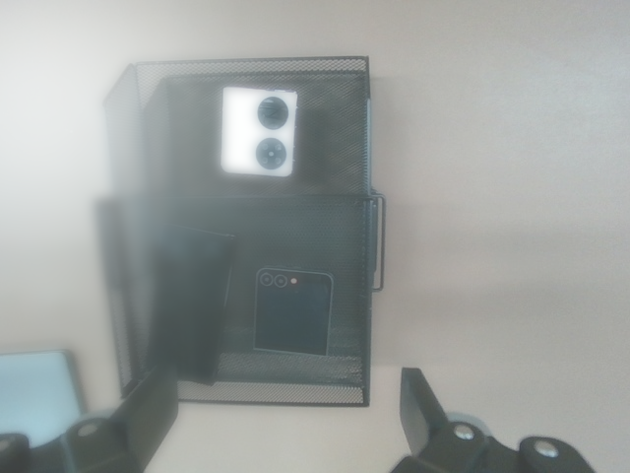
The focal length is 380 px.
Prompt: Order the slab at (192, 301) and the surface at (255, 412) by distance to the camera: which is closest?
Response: The slab at (192, 301)

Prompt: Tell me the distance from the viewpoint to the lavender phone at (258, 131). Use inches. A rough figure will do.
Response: Approx. 15 in

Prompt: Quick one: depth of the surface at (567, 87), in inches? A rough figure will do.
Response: Approx. 17 in

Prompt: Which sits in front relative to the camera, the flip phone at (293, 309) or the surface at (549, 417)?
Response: The flip phone at (293, 309)

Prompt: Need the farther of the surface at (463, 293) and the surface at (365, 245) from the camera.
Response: The surface at (463, 293)

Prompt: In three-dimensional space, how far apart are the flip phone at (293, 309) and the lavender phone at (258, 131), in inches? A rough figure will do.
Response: Approx. 7 in

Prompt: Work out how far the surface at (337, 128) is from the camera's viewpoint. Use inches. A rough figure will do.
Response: Approx. 18 in

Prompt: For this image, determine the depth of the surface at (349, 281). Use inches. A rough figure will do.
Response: Approx. 19 in

